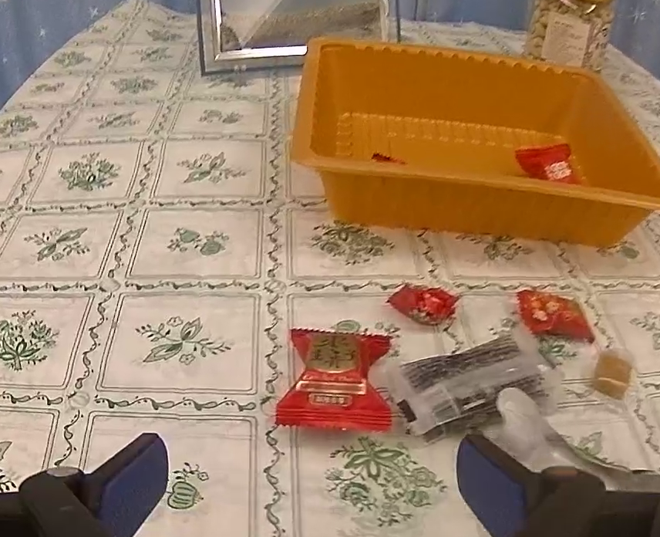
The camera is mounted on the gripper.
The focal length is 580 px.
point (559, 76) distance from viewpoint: 47.9 cm
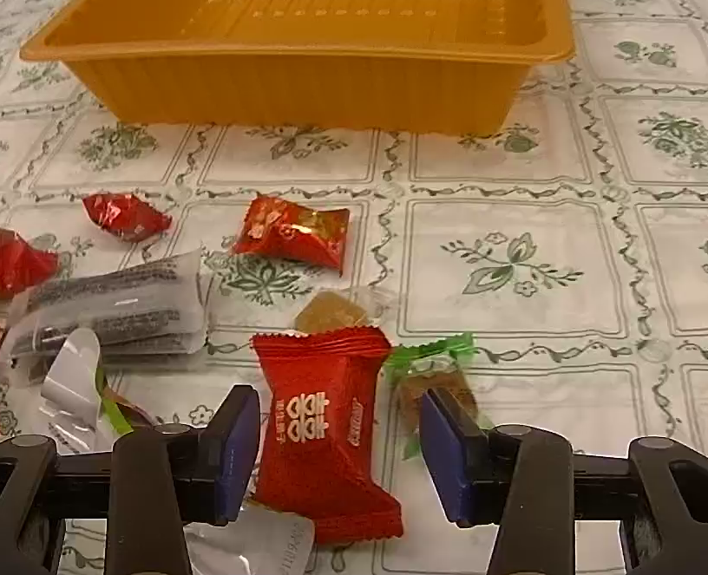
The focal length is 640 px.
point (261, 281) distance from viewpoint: 25.4 cm
